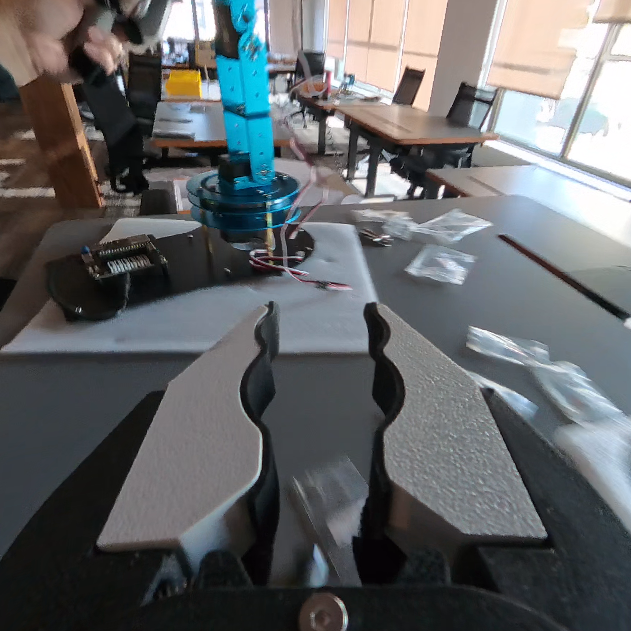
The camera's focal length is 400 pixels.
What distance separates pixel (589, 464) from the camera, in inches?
approximately 9.6 inches
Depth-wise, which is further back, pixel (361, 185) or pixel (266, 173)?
pixel (361, 185)
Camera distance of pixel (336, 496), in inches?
approximately 9.2 inches
